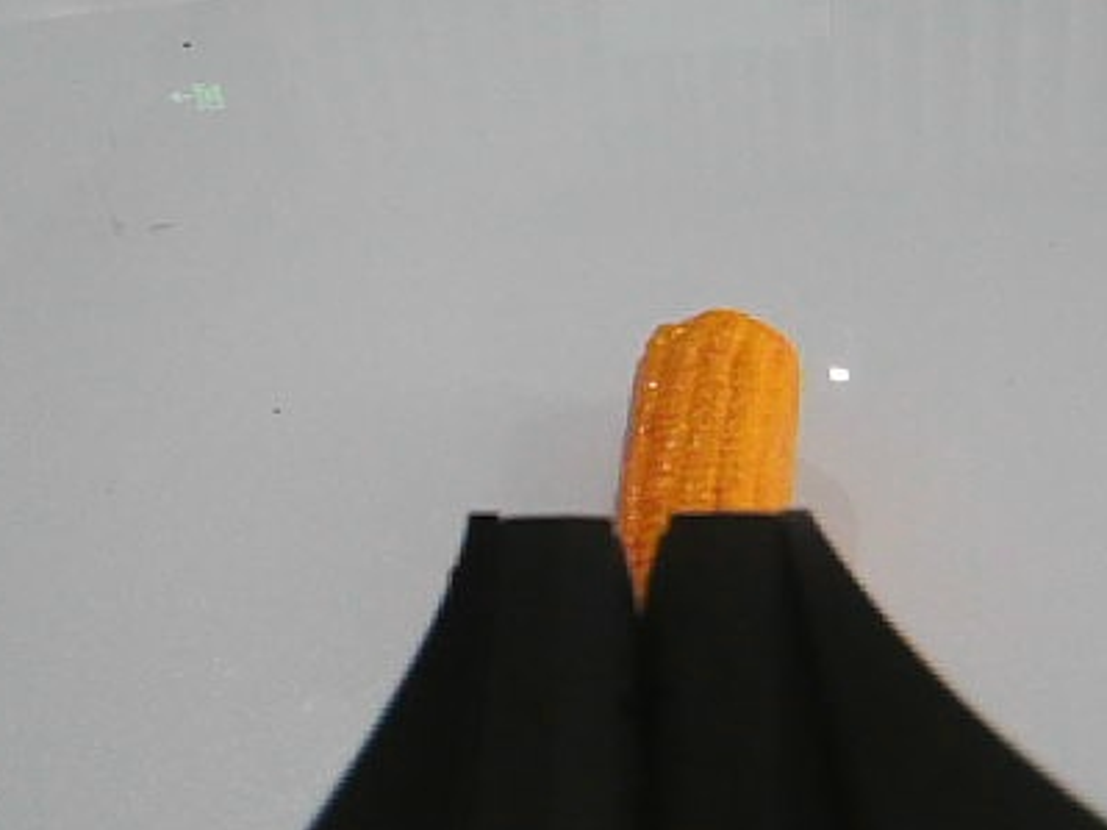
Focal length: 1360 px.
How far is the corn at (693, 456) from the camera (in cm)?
35.7
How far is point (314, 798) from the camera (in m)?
0.31
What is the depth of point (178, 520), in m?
0.40
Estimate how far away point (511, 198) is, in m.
0.56
